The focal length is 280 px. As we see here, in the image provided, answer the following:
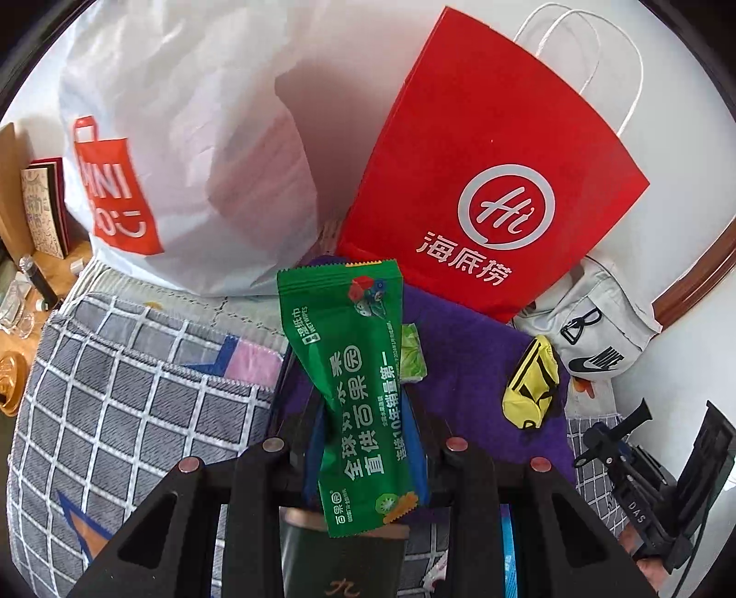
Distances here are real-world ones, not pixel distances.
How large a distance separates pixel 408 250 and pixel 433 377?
0.411 ft

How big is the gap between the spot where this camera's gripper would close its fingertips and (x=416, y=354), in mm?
129

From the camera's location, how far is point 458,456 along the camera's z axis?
2.80 inches

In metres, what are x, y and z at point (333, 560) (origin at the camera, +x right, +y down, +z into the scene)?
(-0.017, 0.137, 0.117)

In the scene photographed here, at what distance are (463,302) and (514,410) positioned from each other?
135 millimetres

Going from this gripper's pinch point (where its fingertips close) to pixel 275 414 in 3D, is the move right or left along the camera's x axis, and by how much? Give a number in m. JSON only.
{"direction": "left", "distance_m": 0.062}

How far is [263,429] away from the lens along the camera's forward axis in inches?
7.72

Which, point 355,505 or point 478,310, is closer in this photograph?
point 355,505

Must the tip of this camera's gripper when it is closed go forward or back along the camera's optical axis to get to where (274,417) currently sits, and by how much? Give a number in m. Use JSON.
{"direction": "forward", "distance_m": 0.055}

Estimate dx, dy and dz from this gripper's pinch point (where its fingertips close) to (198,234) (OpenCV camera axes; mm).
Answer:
(-98, -86, 12)

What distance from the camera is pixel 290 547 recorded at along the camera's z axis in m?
0.116

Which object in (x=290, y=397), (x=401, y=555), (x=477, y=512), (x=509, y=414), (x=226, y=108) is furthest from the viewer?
(x=509, y=414)

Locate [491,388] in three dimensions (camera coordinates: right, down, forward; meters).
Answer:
(0.145, 0.078, 0.291)

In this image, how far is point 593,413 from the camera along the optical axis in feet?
1.166

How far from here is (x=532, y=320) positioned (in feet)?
1.107

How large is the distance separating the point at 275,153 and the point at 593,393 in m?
0.586

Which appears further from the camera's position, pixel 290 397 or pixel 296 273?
pixel 290 397

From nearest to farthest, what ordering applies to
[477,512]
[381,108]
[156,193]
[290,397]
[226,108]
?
[477,512] → [226,108] → [156,193] → [290,397] → [381,108]

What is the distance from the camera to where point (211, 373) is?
0.668 feet

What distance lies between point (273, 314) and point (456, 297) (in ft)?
0.611

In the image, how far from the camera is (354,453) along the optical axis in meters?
0.101

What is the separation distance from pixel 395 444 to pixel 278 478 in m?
0.052

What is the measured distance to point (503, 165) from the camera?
163 mm

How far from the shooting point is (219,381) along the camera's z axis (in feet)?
0.666

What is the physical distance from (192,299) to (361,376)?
7.81 inches

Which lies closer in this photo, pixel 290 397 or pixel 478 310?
pixel 290 397

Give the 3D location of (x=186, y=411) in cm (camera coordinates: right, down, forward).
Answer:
(-13.9, 7.1, 18.1)
